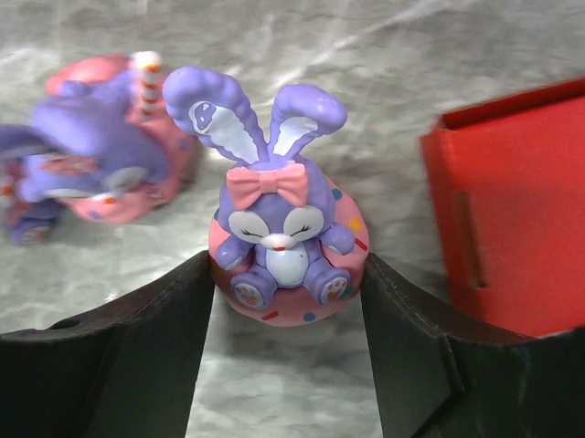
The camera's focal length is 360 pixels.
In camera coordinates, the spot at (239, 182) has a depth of 9.5 cm.
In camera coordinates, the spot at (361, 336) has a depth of 15.4 cm.
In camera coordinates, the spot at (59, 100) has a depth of 7.3 cm.
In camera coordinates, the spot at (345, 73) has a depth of 14.6 cm.
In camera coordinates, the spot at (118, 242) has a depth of 15.6 cm.
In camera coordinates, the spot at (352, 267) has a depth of 12.7 cm.
